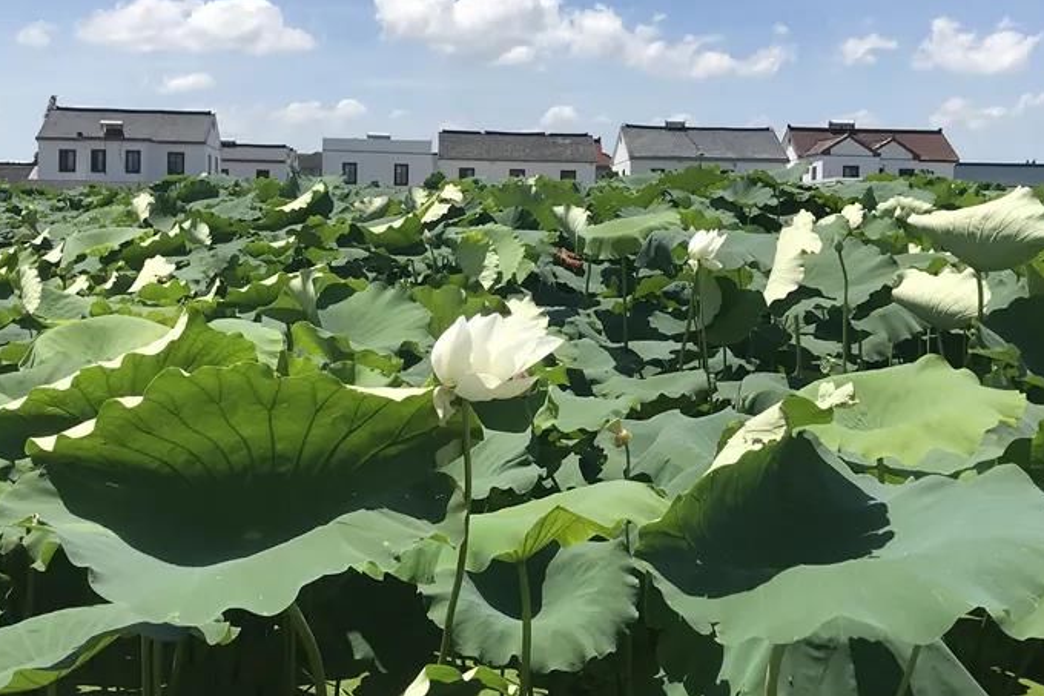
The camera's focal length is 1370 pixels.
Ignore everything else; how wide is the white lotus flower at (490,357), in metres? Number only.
0.16
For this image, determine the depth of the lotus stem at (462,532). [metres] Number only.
1.87
